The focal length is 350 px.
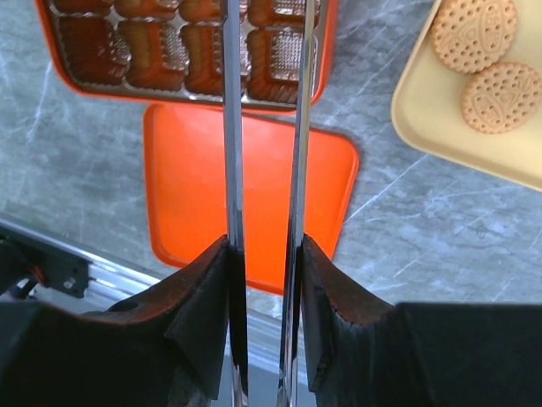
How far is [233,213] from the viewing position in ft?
0.39

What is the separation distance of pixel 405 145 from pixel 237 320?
20.1 centimetres

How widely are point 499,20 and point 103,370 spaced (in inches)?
10.21

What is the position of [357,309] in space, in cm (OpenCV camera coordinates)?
(1.8, 2.2, 7.3)

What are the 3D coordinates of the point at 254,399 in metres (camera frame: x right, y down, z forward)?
(-0.023, 0.279, 0.493)

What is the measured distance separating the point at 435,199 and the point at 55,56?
30.2cm

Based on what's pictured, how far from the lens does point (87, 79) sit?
0.811 ft

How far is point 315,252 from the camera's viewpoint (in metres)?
0.12

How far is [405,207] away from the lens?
0.30 meters

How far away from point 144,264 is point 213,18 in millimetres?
289

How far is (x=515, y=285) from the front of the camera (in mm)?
312

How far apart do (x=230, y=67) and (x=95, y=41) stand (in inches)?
7.65

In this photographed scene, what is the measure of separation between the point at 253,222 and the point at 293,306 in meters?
0.20

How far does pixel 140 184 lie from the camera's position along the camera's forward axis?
1.136ft

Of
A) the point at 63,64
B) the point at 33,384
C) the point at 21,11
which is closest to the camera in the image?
the point at 33,384

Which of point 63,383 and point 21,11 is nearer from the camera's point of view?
point 63,383

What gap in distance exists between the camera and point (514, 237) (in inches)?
11.31

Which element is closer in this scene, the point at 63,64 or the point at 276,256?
the point at 63,64

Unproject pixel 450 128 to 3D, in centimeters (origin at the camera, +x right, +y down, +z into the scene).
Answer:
(13.2, -5.5, 25.0)

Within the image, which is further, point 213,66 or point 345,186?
point 345,186

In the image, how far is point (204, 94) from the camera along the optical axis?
0.23 meters

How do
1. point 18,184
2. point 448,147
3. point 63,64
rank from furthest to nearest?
1. point 18,184
2. point 448,147
3. point 63,64

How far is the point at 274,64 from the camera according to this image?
0.25 meters
